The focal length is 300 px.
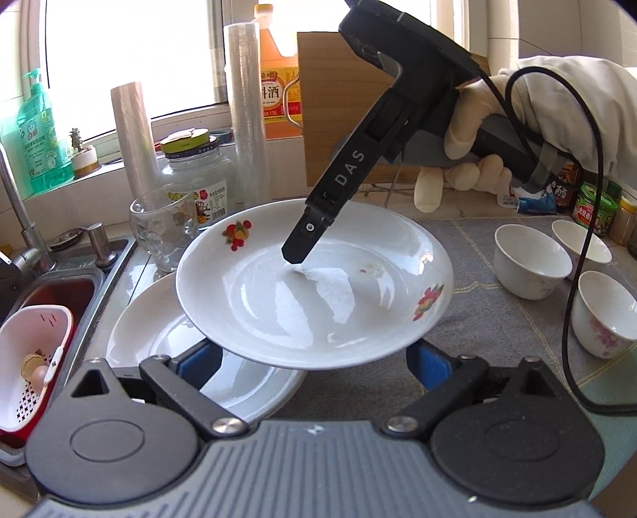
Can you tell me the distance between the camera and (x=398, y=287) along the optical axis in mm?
178

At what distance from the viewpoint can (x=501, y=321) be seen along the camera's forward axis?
26.3cm

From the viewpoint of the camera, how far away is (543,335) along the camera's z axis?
241 millimetres

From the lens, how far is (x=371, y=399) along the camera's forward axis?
0.210 meters

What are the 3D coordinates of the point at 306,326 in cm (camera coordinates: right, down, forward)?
(-0.5, 3.2, 16.1)

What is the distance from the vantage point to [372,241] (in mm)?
212

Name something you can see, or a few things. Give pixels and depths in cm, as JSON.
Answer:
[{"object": "stacked plates", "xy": [159, 339], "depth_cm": 24.5}]

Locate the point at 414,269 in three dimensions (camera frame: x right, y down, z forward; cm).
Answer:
(6.2, 0.1, 18.0)

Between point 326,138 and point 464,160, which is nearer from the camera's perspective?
point 464,160

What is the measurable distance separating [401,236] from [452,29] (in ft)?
2.172

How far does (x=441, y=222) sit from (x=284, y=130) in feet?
0.962

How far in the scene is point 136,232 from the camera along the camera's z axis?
304 mm

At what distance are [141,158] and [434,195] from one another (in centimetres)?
39.8

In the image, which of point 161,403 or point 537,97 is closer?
point 161,403

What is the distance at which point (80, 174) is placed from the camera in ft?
1.424

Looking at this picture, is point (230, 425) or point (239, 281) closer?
point (230, 425)

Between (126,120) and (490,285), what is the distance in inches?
20.92

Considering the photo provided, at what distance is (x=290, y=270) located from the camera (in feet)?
0.663
